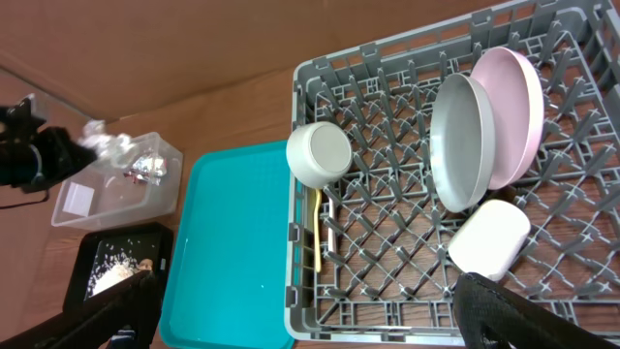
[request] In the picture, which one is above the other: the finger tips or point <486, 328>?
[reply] The finger tips.
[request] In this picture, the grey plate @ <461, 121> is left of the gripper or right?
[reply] Right.
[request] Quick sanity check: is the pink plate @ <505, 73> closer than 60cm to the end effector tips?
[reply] Yes.
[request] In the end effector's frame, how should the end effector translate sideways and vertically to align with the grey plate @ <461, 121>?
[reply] Right by 21.3cm and down by 4.6cm.
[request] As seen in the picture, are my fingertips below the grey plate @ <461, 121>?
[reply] Yes.
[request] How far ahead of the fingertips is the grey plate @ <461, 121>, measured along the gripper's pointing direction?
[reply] 35.8cm.
